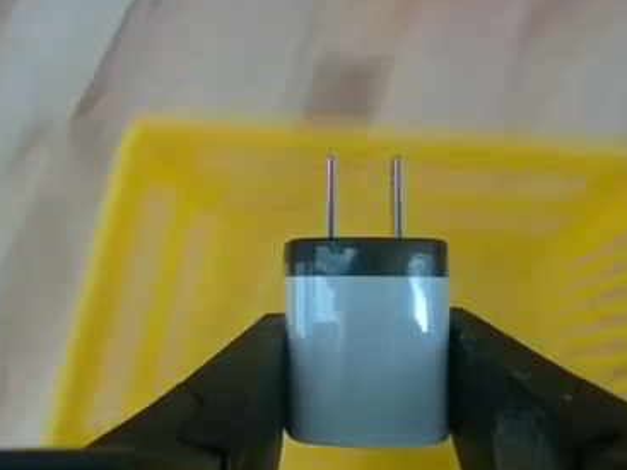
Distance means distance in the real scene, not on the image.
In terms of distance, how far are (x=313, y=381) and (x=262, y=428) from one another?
0.051 feet

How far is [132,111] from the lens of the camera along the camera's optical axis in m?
0.244

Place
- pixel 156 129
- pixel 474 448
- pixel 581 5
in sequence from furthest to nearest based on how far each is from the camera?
pixel 581 5
pixel 156 129
pixel 474 448

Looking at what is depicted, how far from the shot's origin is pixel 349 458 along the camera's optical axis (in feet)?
0.602

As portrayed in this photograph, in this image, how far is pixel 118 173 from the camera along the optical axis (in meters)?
0.167

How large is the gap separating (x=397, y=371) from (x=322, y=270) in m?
0.020

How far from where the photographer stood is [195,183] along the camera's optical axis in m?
0.186

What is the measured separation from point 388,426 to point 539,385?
0.025 m

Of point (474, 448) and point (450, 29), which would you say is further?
point (450, 29)

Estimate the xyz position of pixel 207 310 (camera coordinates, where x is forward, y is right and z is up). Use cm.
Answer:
(20.6, -4.0, -2.8)

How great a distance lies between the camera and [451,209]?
0.175 meters

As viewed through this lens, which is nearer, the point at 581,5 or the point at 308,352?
the point at 308,352

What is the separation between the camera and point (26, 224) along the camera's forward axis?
238mm

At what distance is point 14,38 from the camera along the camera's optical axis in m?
0.270

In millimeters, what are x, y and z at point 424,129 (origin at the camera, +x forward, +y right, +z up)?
(214, 43, 41)

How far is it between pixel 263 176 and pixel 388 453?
0.327ft

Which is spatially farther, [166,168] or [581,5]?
[581,5]

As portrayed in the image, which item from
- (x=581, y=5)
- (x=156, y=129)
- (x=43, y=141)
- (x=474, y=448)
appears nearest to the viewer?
(x=474, y=448)

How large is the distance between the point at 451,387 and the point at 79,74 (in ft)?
0.761

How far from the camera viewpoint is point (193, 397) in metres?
0.069

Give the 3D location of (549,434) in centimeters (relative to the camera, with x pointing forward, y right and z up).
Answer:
(6.4, 2.8, -2.3)

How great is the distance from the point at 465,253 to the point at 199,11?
0.162m

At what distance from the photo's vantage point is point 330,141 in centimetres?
15.8
